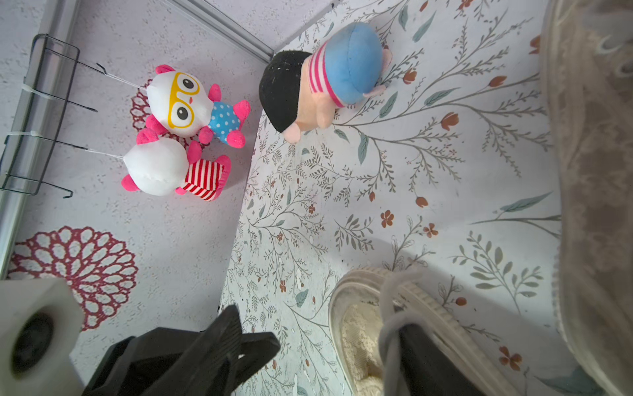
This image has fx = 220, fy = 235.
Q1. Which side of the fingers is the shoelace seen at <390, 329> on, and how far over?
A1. 32 mm right, roughly.

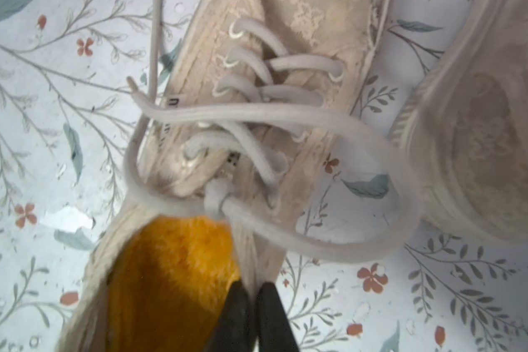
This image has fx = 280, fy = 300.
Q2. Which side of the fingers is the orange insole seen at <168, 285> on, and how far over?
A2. 33 mm left, roughly.

